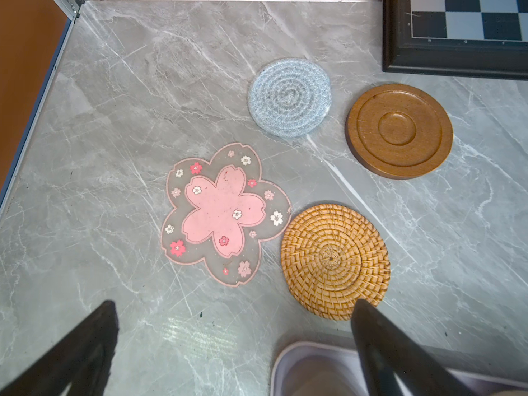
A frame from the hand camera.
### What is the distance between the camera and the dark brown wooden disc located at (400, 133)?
27.9 centimeters

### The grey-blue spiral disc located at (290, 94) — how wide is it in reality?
10.4 centimeters

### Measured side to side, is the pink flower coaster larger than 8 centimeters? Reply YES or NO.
YES

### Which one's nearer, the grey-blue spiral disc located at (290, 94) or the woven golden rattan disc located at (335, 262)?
the woven golden rattan disc

